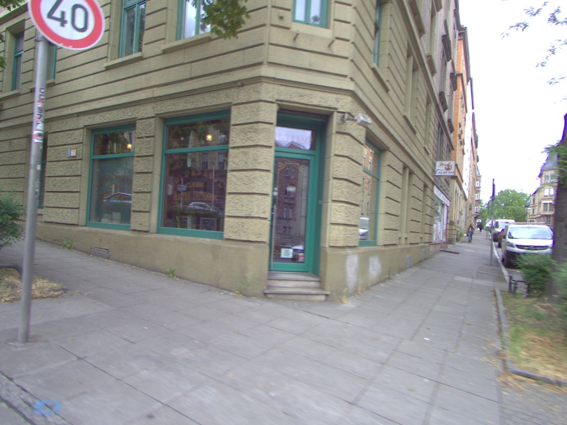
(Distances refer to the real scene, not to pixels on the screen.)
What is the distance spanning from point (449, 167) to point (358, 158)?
446 inches

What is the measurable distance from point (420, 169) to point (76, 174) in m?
10.8

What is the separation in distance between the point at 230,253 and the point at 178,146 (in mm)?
2958

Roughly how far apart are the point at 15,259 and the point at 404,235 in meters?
9.78

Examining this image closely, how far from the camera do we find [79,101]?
27.9 feet

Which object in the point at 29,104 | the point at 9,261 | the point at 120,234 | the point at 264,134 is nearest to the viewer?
the point at 264,134

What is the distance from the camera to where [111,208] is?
12.5 m

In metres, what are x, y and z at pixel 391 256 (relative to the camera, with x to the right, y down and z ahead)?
(2.77, 1.08, 9.03)

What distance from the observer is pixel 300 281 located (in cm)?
609

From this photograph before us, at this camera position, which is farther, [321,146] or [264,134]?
[321,146]

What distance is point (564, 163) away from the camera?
669cm

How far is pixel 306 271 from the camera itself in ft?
21.5

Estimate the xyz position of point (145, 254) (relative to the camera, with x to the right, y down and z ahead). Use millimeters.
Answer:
(-2762, 819, 6884)

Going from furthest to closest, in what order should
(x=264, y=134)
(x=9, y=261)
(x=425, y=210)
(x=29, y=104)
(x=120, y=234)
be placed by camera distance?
1. (x=425, y=210)
2. (x=29, y=104)
3. (x=120, y=234)
4. (x=9, y=261)
5. (x=264, y=134)

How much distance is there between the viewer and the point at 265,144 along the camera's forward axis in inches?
227

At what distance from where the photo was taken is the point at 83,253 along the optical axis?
7876 millimetres

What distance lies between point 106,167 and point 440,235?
670 inches

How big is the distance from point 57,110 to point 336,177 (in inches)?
301

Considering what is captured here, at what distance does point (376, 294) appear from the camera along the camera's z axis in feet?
22.5

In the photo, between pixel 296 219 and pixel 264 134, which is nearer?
pixel 264 134

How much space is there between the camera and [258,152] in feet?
18.9

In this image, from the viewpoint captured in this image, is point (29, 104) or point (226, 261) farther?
point (29, 104)

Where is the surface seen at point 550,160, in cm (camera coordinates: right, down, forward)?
(500, -93, 673)
